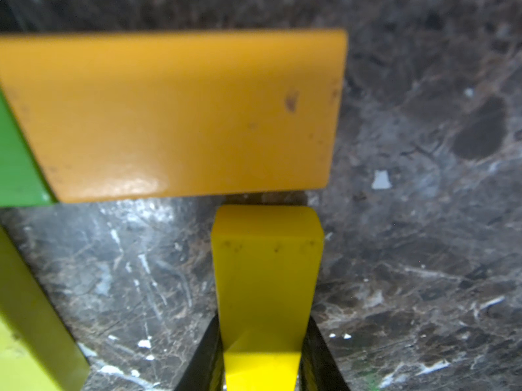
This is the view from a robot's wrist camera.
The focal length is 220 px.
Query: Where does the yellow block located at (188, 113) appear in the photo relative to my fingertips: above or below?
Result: above
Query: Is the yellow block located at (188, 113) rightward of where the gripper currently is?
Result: nope
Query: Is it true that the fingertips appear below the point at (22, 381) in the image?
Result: nope
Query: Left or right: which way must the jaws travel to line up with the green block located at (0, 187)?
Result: left
